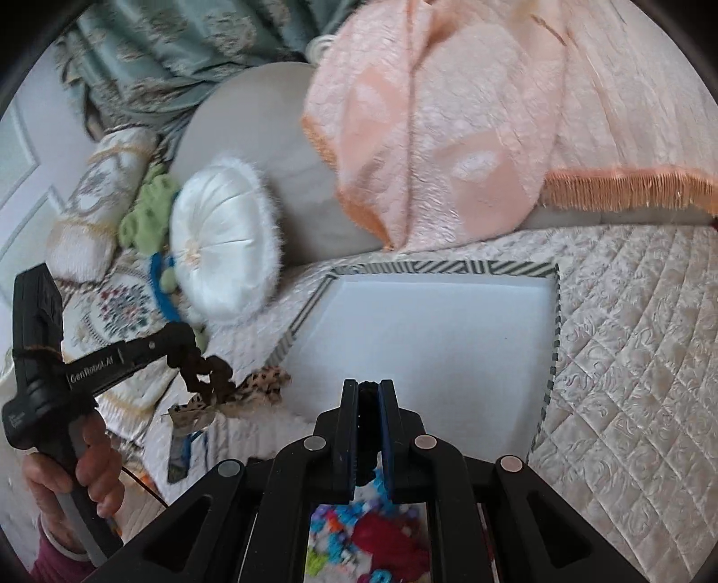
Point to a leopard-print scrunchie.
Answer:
(265,381)

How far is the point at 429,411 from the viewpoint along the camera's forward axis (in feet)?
0.79

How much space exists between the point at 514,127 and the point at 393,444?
1.118 feet

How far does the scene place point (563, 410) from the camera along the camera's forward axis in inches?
6.93

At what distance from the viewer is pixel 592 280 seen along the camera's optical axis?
22.7 cm

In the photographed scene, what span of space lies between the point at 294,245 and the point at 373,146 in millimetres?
330

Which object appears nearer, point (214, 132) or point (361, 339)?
point (361, 339)

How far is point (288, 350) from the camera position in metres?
0.38

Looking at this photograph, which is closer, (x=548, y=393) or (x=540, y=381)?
(x=548, y=393)

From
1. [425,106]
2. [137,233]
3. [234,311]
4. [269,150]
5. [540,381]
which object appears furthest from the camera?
[137,233]

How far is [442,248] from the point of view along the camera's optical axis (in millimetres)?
400

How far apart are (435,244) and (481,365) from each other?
0.22 meters

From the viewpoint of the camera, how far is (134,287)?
600mm

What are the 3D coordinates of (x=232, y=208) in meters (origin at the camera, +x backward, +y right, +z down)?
(-0.451, -0.242, -0.206)

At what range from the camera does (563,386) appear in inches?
7.41

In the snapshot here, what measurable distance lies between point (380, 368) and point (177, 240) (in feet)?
1.93

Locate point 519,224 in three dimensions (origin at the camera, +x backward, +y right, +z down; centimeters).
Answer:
(-32.0, 21.7, -13.0)

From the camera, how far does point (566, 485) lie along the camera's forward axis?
0.14m
